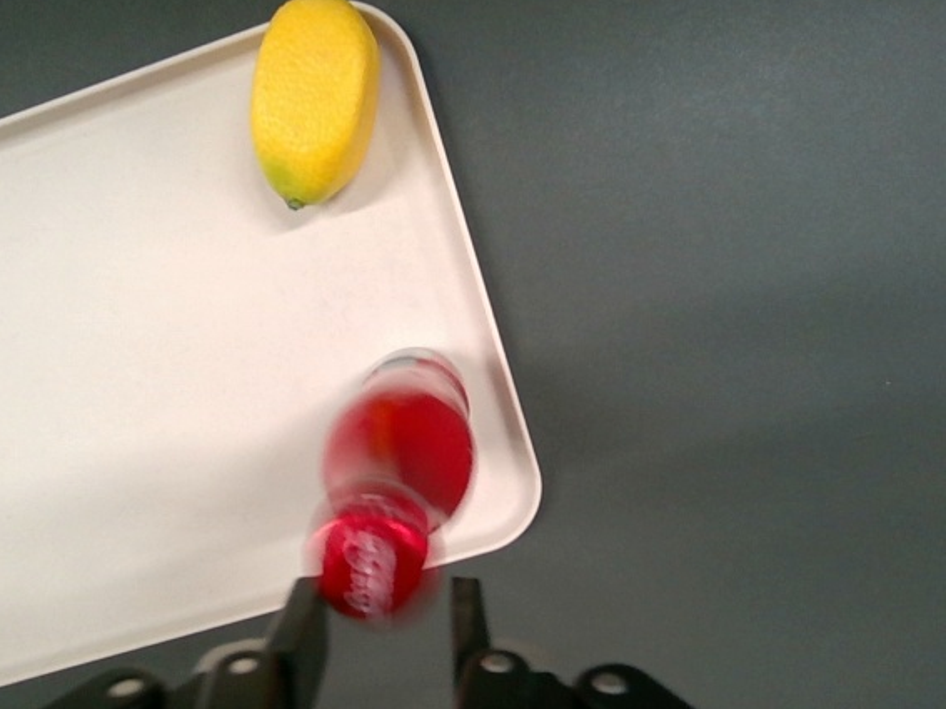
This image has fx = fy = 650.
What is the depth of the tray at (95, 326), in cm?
31.3
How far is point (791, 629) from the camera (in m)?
0.338
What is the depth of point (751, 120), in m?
0.289
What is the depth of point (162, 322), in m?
0.307
